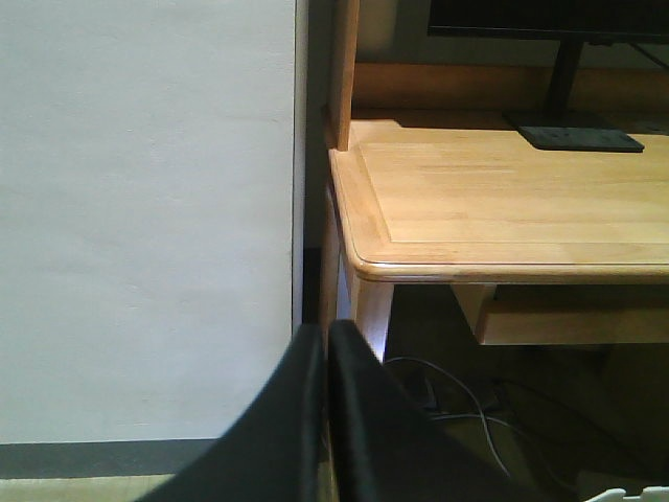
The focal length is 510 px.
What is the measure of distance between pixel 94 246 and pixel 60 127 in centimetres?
19.0

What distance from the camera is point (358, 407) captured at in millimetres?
82

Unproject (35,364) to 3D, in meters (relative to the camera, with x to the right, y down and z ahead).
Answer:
(-0.501, 0.234, 0.904)

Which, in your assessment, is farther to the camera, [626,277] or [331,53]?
[331,53]

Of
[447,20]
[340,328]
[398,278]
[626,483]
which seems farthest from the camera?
[626,483]

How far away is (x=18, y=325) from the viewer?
2.839 ft

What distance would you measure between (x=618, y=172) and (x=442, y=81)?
340mm

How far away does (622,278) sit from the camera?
52.6 cm

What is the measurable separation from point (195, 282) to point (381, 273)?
1.429 ft

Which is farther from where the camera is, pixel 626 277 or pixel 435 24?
pixel 435 24

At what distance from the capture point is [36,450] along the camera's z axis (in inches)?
39.72

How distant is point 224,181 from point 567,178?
478mm

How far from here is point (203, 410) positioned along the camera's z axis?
0.986 meters

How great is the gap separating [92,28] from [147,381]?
0.601 meters

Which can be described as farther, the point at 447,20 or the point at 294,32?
the point at 447,20

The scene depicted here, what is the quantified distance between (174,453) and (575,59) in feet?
3.380

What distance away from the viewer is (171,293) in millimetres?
854

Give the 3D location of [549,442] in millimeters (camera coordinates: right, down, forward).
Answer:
(525, 499, 1223)

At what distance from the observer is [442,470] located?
0.064 metres

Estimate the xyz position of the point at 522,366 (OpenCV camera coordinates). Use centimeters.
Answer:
(53.9, 37.4, 142.5)

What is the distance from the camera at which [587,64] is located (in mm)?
984

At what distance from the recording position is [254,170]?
2.488ft

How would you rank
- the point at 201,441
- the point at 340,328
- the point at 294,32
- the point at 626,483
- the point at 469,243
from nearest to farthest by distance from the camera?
the point at 340,328 → the point at 469,243 → the point at 294,32 → the point at 201,441 → the point at 626,483
